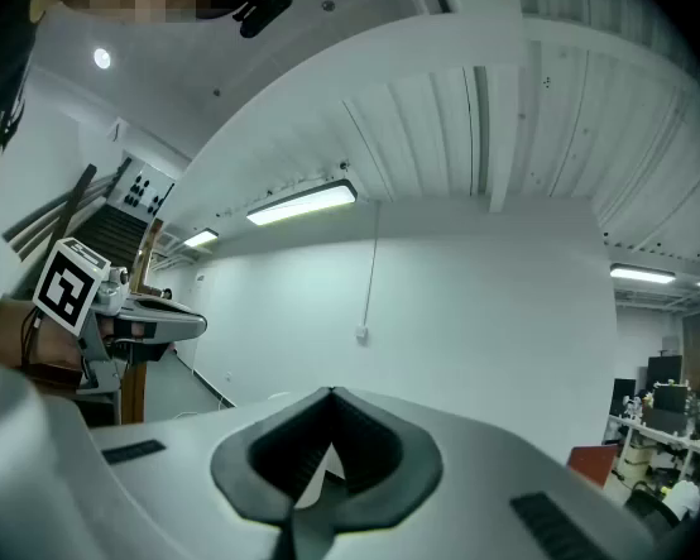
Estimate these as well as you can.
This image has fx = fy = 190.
What's the camera's distance to the point at (423, 221)?
[A] 3.8 ft
[B] 5.4 ft
B
Can you measure the point at (378, 379) to the point at (423, 221)?
[A] 1.0 ft
[B] 4.5 ft
[C] 2.2 ft
B
In the actual world, the point at (411, 151) is how far from the point at (226, 387)?
[A] 10.8 ft
[B] 4.2 ft
[C] 6.7 ft
A
